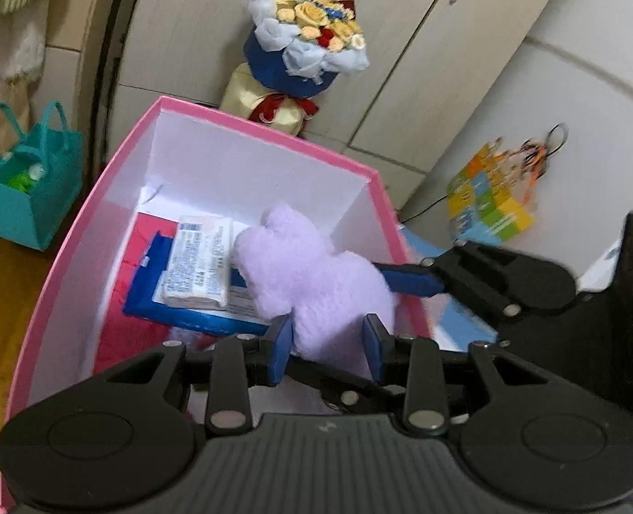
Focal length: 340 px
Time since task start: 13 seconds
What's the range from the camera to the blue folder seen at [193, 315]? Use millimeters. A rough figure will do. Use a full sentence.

The blue folder seen at [193, 315] is at a depth of 202 millimetres.

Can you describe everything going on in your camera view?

My black gripper is reaching into a white box with a pink rim, with a fluffy lilac plush between its fingers. Also in the box are a white packet, a blue packet and something pinkish-red. Around it are a teal bag, a bouquet in a blue wrap, a colorful bag and pale cabinet-like panels.

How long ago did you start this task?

I started this task 13 seconds ago.

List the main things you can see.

Gripper, pink-rimmed box, lilac plush, white and blue packets, bouquet, teal bag, colorful bag

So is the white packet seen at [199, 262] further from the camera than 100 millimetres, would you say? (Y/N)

Y

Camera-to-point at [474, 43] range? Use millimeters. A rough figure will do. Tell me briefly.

The point at [474, 43] sits 774 millimetres from the camera.

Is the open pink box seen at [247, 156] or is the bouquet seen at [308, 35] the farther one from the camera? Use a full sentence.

As for the open pink box seen at [247, 156] and the bouquet seen at [308, 35], the farther away is the bouquet.

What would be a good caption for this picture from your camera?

A black gripper closes around a fluffy lilac plush in a pink-rimmed box.

